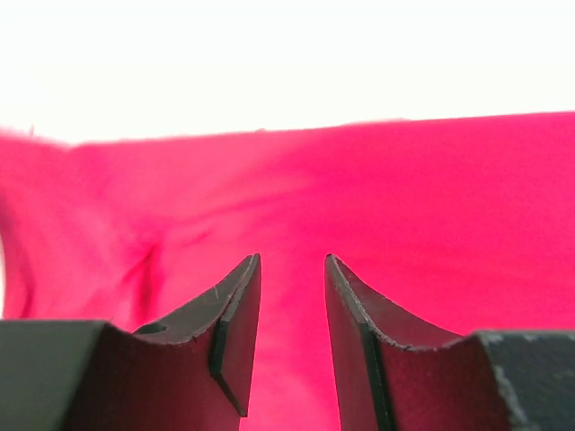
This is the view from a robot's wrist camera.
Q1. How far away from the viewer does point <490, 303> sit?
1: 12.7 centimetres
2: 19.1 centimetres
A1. 2

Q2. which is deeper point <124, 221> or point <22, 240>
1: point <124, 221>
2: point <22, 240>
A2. 2

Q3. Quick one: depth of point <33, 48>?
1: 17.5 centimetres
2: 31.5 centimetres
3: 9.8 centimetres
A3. 2

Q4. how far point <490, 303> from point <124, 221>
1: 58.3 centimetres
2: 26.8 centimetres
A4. 2

